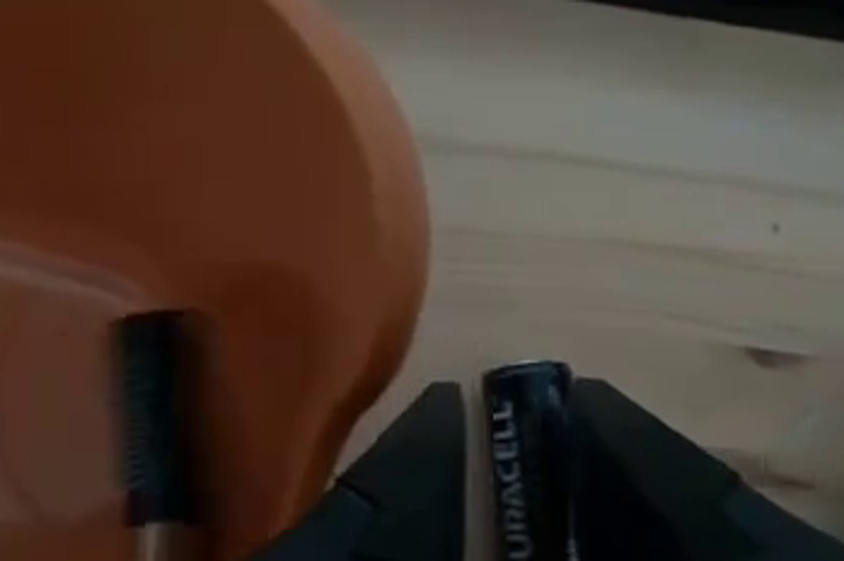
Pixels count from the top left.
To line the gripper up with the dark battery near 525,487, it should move 0.5 cm to the right and 1.3 cm down.
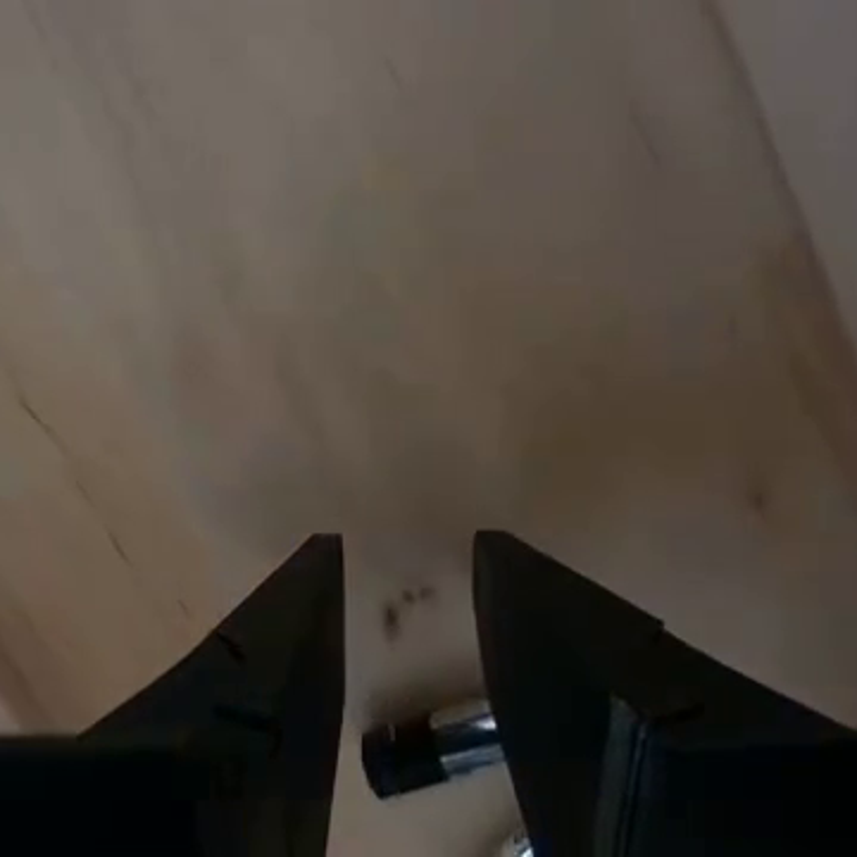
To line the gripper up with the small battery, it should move 0.5 cm to the right and 3.1 cm down.
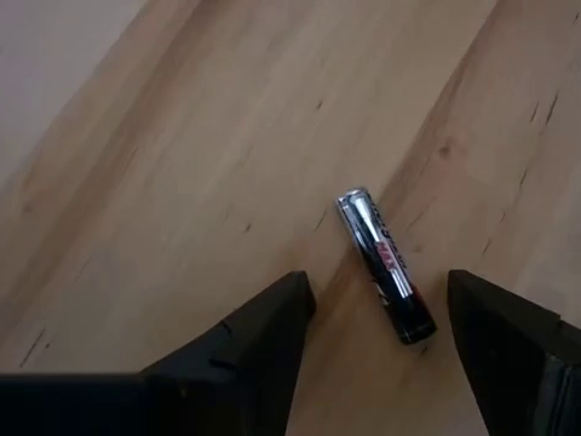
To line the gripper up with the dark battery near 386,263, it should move 0.4 cm to the right and 0.9 cm up.
